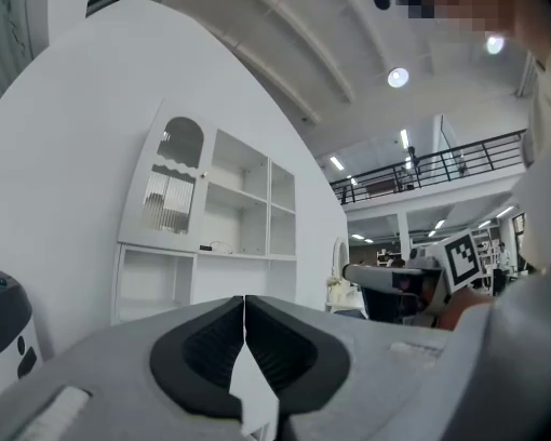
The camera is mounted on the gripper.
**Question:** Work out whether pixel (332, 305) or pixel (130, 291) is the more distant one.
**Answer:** pixel (332, 305)

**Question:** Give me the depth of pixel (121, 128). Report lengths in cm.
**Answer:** 55.2 cm

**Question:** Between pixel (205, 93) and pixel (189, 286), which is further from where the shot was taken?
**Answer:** pixel (205, 93)

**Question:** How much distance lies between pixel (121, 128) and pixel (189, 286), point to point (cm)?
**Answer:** 89.4 cm

